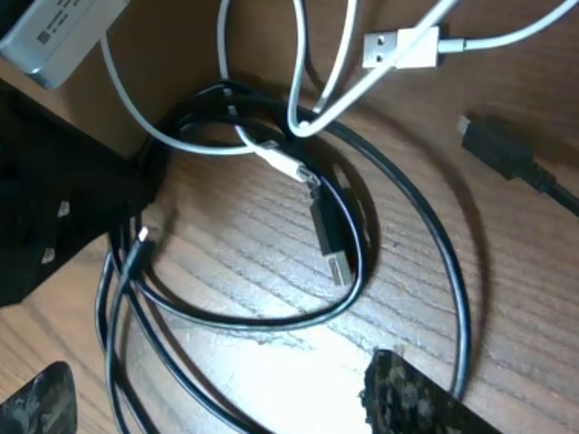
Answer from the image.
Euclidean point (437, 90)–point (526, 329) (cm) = 9
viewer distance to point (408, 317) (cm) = 19
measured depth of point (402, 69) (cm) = 19
